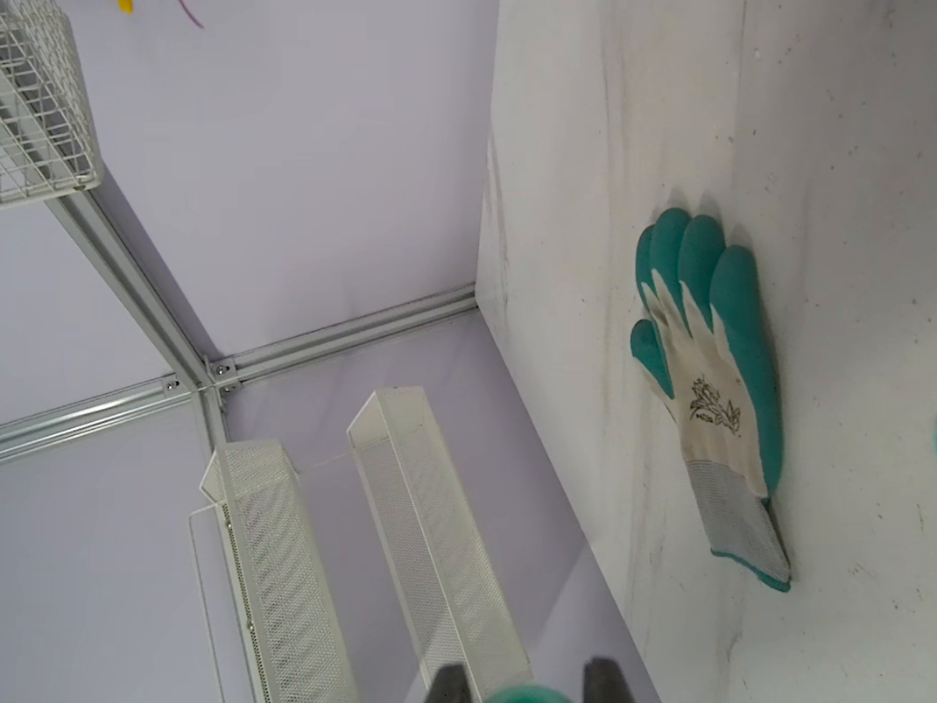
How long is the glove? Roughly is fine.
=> My estimate is 23 centimetres.
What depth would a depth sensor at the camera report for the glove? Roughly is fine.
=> Looks like 36 centimetres.
